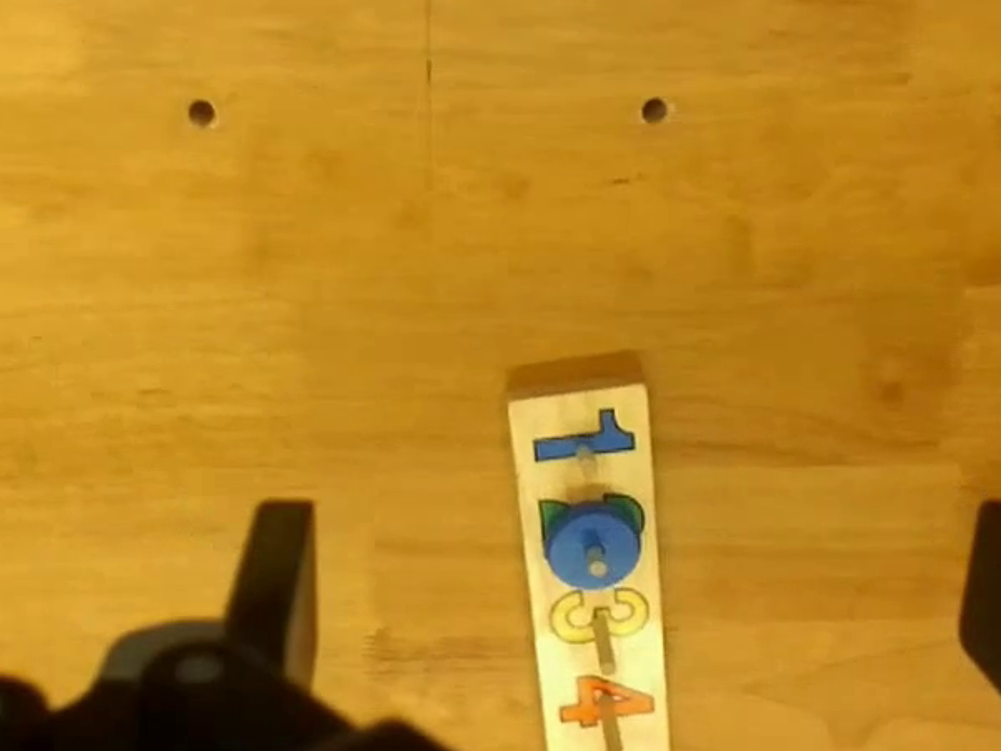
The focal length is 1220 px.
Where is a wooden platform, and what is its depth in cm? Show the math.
Position in the image: (542, 588)
Edge pixels: (530, 595), (659, 581)
Apparent size = √((659 - 530)² + (595 - 581)²) = 130 px
True size ≈ 5.4 cm
Depth = focal length · true size / apparent size = 1220 · 5.4 / 130 = 50.7 cm
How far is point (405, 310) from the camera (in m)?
0.46
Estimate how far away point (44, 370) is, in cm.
47.2
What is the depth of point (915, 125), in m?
0.43
